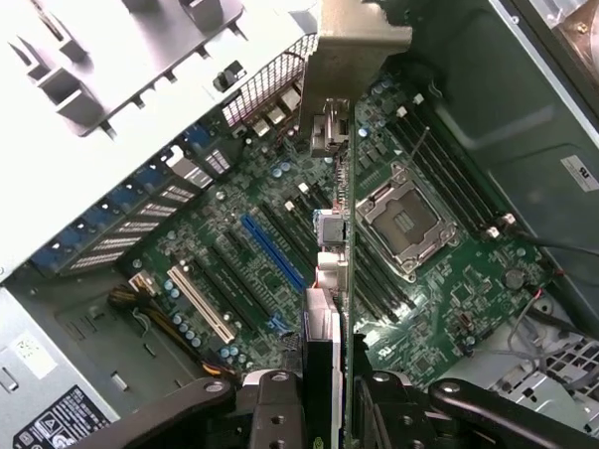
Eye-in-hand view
What's the camera's distance to the CPU socket @ column 405, row 221?
1. 7 in 2. 15 in 3. 70 in 4. 32 in
=> 2
depth of the bracket @ column 354, row 37
1. 16 in 2. 4 in 3. 34 in 4. 8 in
=> 2
I want to know how far the point at column 48, row 181 is from the camera.
1. 15 in 2. 7 in
=> 1
What's the distance to the gpu @ column 332, row 289 from the camera position?
1. 12 in 2. 8 in 3. 6 in 4. 19 in
=> 3
Please tell me the depth of the point at column 436, row 404 as seen from the camera. Answer in inches. A rough figure will do.
=> 4 in.
distance from camera to the point at column 154, row 227?
1. 14 in 2. 10 in
=> 1
Work out whether the point at column 72, row 372 or the point at column 164, row 324 is the more distant one.
1. the point at column 164, row 324 2. the point at column 72, row 372
=> 1
